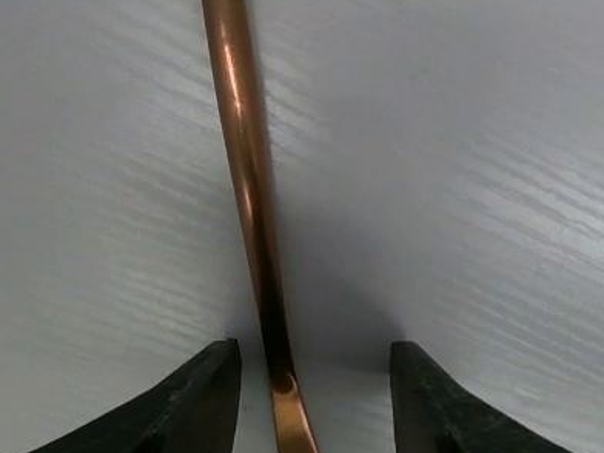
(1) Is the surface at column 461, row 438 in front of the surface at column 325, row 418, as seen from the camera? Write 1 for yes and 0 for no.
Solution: 1
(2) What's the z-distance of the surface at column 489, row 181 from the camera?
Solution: 5.2 inches
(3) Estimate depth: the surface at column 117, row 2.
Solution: 5.2 inches
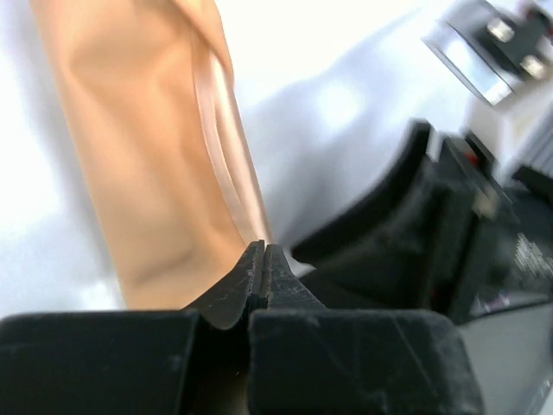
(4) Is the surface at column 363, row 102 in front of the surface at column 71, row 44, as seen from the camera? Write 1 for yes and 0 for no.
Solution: 0
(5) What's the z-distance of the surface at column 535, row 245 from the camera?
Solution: 6.0 inches
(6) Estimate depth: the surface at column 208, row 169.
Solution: 7.5 inches
